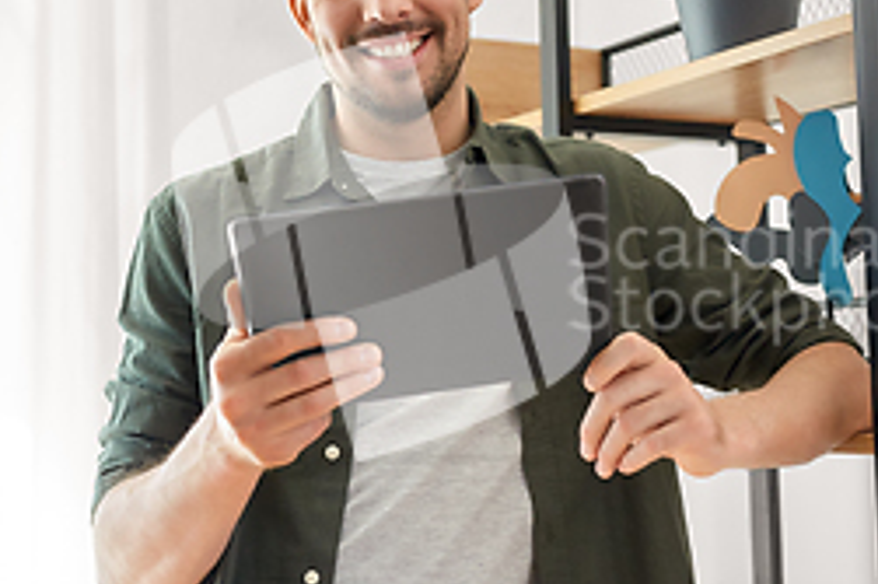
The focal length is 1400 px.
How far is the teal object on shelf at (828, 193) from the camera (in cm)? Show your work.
Endpoints: (807, 112), (849, 303)
Actual size ≈ 18.9 cm
Apparent size = √((849 − 807)² + (303 − 112)²) = 196 px
Depth = focal length × actual size / apparent size = 1400 × 18.9 / 196 = 135.0 cm
